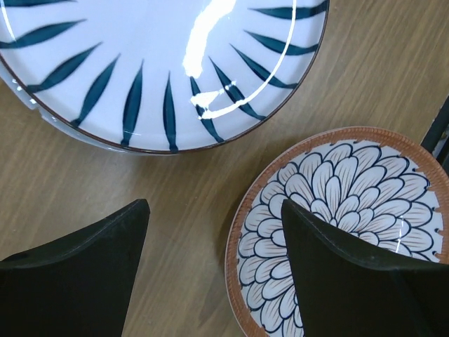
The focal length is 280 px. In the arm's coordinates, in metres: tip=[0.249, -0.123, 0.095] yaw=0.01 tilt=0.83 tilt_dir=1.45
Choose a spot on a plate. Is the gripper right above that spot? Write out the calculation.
Plate: at (144, 75)
Spot straight below the gripper: (205, 189)
Gap right in the picture ≈ -0.041 m
Gap up in the picture ≈ 0.077 m
Picture right, in the arm's axes = (cos(yaw), sin(yaw)) = (cos(0.01), sin(0.01)) = (1.000, 0.010)
Picture up, in the arm's axes = (-sin(yaw), cos(yaw)) = (-0.010, 1.000)
Move = gap right × picture right + gap up × picture up = -0.041 × (1.000, 0.010) + 0.077 × (-0.010, 1.000) = (-0.042, 0.077) m
Goal = tip + move = (0.249, -0.123) + (-0.042, 0.077) = (0.207, -0.046) m
Distance to move = √((-0.042)² + 0.077²) = 0.088 m
Lined up (within 0.02 m)? 0.088 ≥ 0.02, so no
